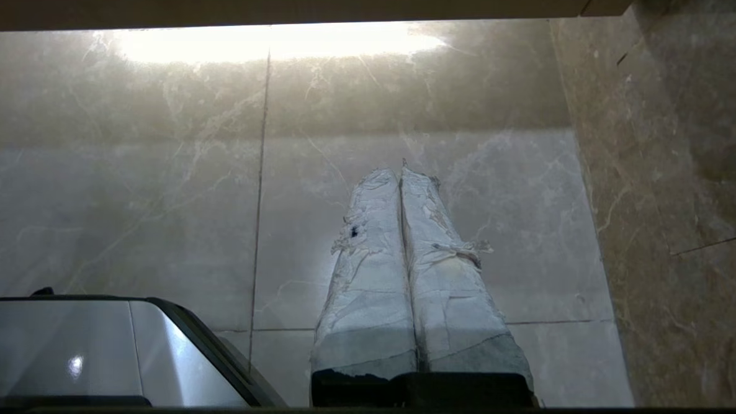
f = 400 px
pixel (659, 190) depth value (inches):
20.5
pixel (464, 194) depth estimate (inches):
26.9
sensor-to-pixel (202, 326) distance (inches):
16.5
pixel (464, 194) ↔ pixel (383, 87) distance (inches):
10.1
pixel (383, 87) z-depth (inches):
29.7
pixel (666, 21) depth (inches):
19.5
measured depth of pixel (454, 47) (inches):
31.0
